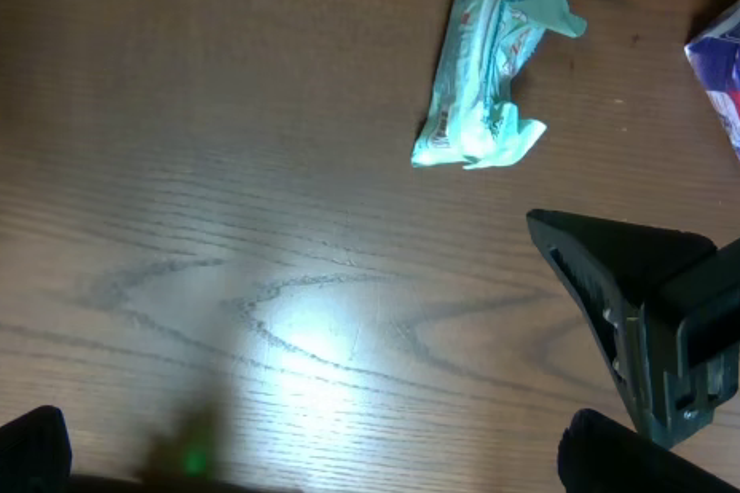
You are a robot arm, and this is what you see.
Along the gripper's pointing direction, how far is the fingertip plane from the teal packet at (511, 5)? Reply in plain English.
Close to 8.0 inches.

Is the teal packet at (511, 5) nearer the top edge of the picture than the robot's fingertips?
Yes.

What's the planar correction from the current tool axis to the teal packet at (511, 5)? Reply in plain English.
Go 3.8 inches to the right and 2.8 inches up.

